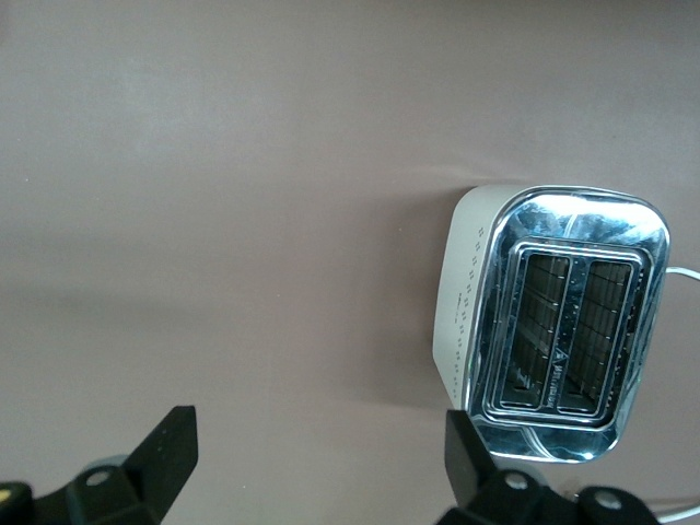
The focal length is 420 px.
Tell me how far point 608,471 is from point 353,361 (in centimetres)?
39.5

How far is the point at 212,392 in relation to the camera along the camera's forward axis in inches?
22.37

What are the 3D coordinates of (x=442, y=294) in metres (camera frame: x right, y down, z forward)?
(0.104, 0.035, 0.493)

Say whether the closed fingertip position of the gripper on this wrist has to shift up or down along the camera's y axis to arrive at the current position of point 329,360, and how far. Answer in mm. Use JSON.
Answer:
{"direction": "down", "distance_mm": 67}

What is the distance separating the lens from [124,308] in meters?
0.546

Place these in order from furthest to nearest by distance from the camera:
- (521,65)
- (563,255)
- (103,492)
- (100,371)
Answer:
1. (100,371)
2. (521,65)
3. (563,255)
4. (103,492)

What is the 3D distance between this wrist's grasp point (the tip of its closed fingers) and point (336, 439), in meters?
0.456

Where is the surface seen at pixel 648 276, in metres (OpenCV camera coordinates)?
(0.246, 0.010, 0.349)

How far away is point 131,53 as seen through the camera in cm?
48.6

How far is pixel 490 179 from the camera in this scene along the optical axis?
0.512m

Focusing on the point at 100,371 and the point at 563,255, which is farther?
the point at 100,371

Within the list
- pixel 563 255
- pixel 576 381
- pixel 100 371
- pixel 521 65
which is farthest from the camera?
pixel 100 371

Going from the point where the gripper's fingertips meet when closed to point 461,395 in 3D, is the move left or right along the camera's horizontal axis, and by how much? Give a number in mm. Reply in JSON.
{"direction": "right", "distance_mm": 109}

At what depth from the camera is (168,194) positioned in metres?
0.517

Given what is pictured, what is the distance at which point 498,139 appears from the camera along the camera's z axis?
0.503 metres

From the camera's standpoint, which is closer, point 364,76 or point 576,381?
point 576,381

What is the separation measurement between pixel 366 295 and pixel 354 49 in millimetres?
293

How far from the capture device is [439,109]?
0.496 metres

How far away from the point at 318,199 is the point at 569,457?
374 millimetres

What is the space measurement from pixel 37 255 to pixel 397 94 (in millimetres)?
492

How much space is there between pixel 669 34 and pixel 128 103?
2.074ft

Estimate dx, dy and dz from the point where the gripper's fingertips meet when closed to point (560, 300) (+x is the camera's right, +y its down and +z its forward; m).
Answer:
(0.186, -0.029, 0.192)

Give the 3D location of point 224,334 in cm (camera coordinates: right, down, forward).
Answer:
(-16.7, 9.1, 55.2)

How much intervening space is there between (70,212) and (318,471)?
47.4 centimetres

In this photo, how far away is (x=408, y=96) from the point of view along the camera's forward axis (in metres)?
0.494

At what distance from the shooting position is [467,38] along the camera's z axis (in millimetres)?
481

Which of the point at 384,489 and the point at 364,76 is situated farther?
the point at 384,489
